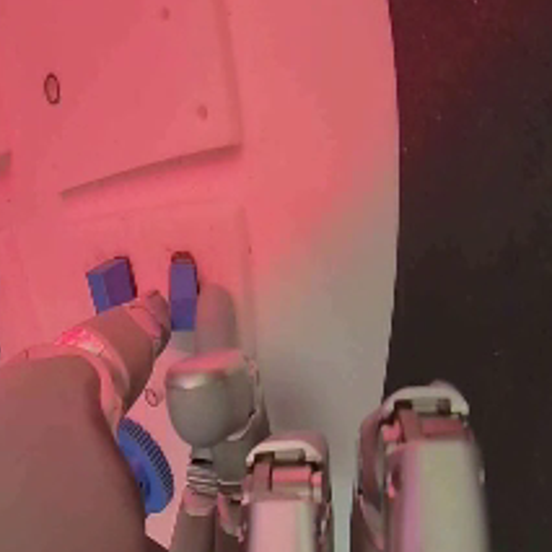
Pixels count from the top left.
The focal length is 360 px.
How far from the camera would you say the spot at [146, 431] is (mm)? 201 millimetres.
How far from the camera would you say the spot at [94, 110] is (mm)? 138 millimetres.
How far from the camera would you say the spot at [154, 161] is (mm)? 134 millimetres.
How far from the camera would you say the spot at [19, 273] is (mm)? 208 millimetres.
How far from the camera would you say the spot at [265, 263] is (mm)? 138 millimetres.
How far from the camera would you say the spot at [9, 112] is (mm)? 168 millimetres.
